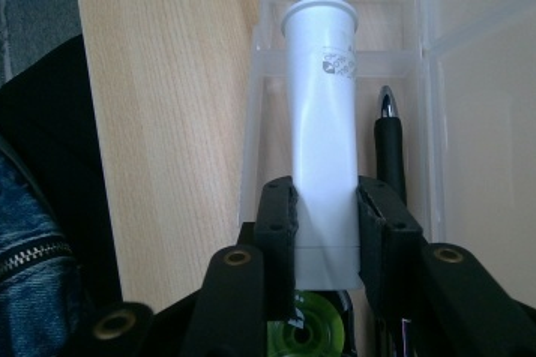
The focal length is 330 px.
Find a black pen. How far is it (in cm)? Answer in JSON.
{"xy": [389, 153], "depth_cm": 13.5}
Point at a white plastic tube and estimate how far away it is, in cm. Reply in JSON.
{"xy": [323, 135], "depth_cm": 9.9}
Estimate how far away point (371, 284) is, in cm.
8.4
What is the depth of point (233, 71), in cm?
15.7
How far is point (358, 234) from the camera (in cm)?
9.6
